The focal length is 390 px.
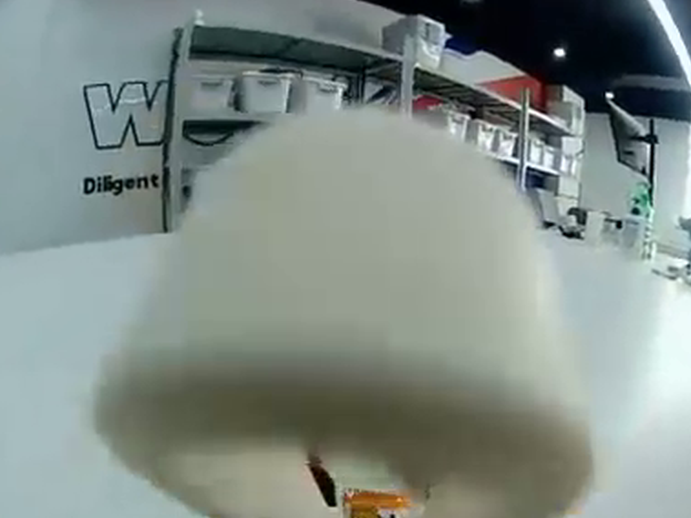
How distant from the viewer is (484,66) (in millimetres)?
3664

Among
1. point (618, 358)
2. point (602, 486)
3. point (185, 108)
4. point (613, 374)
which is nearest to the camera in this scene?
point (602, 486)

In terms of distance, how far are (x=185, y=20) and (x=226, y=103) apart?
36.09 inches

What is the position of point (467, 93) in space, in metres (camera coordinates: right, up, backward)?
(1.031, 1.480, -3.049)

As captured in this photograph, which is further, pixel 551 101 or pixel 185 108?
pixel 551 101

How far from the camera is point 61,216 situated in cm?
192.0

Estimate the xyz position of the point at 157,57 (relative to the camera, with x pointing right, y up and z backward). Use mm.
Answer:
(-1230, 1368, -2072)

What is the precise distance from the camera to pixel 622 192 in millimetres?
4168

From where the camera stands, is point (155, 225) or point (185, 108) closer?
point (185, 108)

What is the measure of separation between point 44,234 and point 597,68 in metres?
5.677

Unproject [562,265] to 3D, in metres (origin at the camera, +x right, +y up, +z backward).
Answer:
(0.440, 0.000, -0.699)

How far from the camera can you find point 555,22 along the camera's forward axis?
2908 mm

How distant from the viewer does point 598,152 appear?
4.436 meters

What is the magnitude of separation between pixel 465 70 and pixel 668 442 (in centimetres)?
328.9

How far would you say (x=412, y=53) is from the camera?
2.388 meters

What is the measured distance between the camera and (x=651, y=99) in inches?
147.65

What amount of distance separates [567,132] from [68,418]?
4.846m

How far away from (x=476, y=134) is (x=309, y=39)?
5.087 feet

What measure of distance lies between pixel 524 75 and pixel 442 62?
2252mm

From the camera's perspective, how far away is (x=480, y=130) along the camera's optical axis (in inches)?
114.82

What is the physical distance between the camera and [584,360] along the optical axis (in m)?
0.267

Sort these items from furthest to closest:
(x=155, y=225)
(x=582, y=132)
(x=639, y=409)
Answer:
(x=582, y=132)
(x=155, y=225)
(x=639, y=409)

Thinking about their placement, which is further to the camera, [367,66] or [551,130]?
[551,130]
